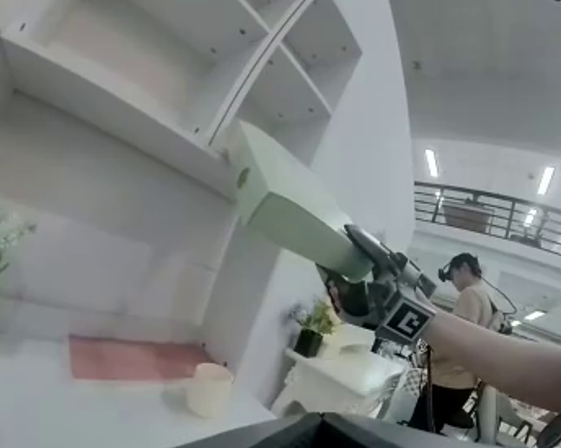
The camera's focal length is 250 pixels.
* **depth to pixel (x=534, y=158):** 3124 mm
* **closer to viewer the folder located at (x=286, y=201) vs pixel (x=167, y=269):** The folder located at (x=286, y=201)
* **front-most of pixel (x=313, y=355), pixel (x=181, y=194):** Pixel (x=181, y=194)
* **camera-to-pixel (x=284, y=285) distance:** 1008 mm
* **Euclidean pixel (x=297, y=105)–the folder located at (x=286, y=201):** 553 mm
